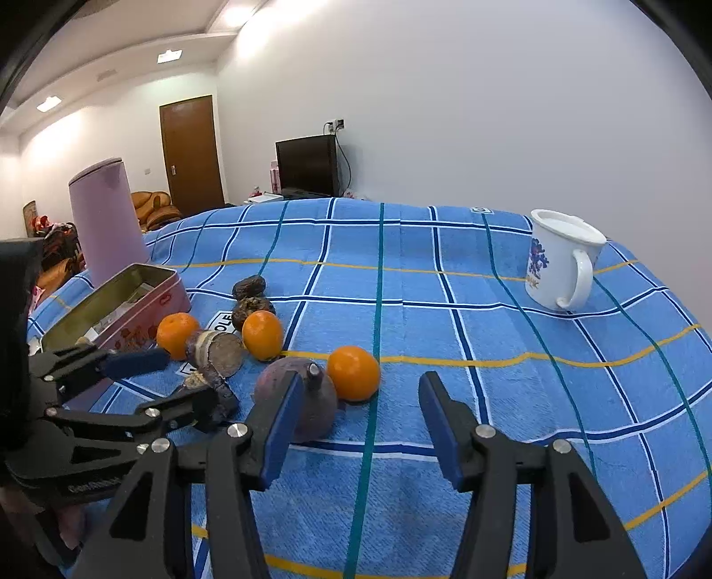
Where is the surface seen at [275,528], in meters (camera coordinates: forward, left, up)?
(0.103, 0.044, -0.116)

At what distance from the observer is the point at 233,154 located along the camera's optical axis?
3.050m

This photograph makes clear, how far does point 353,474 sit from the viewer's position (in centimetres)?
13.3

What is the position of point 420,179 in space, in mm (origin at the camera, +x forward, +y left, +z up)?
(1360, -332, 698)

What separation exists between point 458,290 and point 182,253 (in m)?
0.446

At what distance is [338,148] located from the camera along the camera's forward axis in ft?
5.367

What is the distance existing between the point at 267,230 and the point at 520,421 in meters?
0.400

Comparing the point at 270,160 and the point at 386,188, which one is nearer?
the point at 386,188

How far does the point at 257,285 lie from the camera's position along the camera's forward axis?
0.918ft

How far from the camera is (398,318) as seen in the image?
0.254 metres

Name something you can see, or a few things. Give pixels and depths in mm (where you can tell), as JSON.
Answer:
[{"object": "tall pink container", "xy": [109, 218]}, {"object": "white mug", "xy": [563, 263], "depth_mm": 224}]

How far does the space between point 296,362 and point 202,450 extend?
8.8 cm

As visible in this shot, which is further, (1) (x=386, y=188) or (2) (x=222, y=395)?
(1) (x=386, y=188)

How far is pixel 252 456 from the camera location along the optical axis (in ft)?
0.219

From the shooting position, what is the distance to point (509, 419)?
15.4 centimetres

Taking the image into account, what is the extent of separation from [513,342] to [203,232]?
1.566ft

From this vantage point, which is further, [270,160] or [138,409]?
[270,160]

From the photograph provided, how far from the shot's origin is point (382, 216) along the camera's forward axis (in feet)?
1.229
